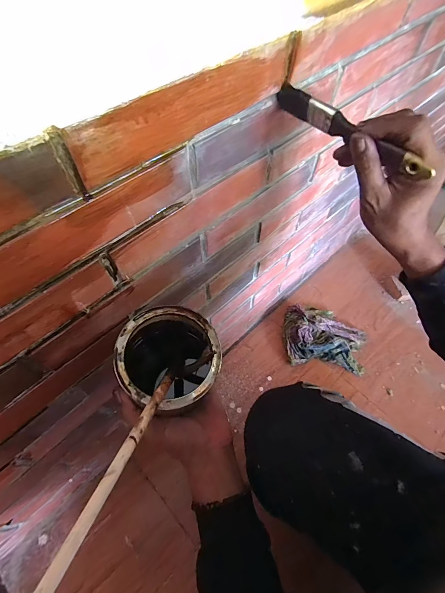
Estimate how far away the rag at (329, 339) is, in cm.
81.0
